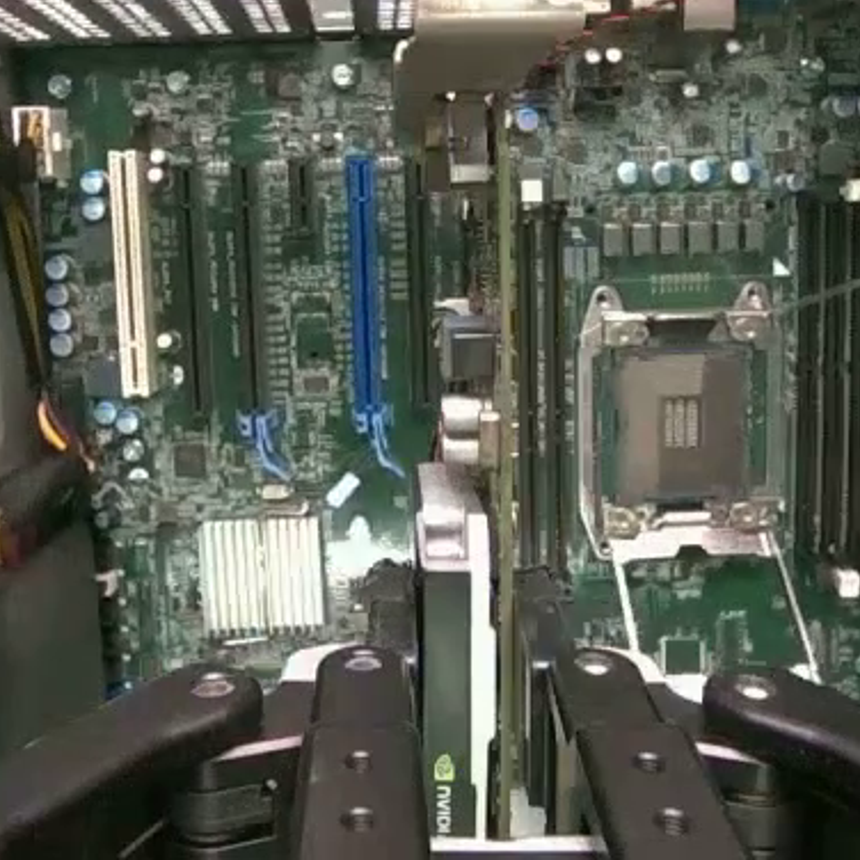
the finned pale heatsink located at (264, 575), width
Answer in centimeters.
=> 4.5 centimeters
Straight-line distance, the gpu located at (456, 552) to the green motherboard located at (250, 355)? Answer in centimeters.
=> It's about 20.4 centimeters.
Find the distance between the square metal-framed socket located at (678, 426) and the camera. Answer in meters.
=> Roughly 0.339 meters.
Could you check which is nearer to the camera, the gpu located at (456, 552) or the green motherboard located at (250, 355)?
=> The gpu, by the look of it.
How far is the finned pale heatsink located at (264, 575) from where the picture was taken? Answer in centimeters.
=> The camera is 33.7 centimeters from the finned pale heatsink located at (264, 575).
